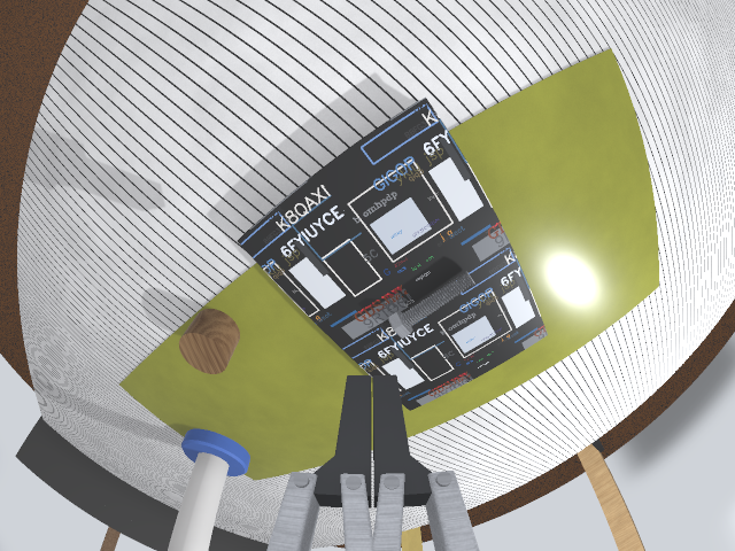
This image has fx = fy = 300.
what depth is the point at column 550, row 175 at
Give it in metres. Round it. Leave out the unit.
0.16
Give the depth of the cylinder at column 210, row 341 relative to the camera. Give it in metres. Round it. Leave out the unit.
0.18
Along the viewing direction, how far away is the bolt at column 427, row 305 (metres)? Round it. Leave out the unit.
0.17
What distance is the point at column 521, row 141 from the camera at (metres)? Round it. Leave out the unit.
0.15
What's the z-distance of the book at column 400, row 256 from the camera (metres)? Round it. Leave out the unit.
0.17
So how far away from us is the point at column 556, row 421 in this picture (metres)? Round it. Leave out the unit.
0.30
